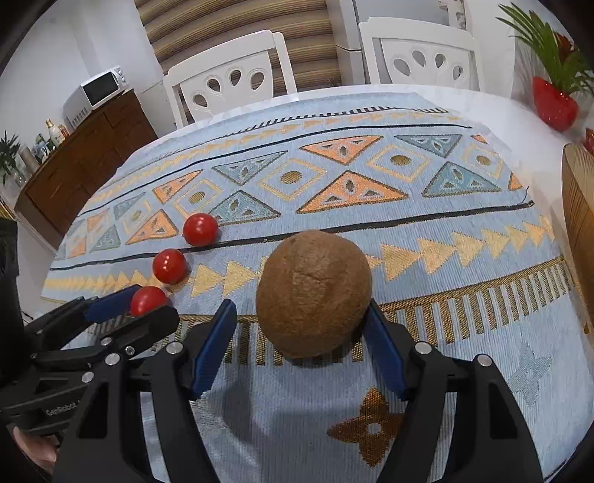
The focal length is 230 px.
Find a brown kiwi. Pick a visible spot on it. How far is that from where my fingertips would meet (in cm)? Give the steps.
Where the fingertips would meet: at (299, 308), depth ≈ 12.9 cm
Brown kiwi: at (314, 292), depth ≈ 9.0 cm
Ahead = object depth - fingertip depth = 9.0 - 12.9 = -3.9 cm
Right of the fingertips ≈ 0.6 cm
Down from the fingertips ≈ -1.8 cm
Total distance = sqrt(ahead^2 + right^2 + down^2) = sqrt((-3.9)^2 + 0.6^2 + (-1.8)^2) = 4.3 cm
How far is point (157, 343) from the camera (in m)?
0.131
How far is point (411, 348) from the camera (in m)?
0.071
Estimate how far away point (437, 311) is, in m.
0.108
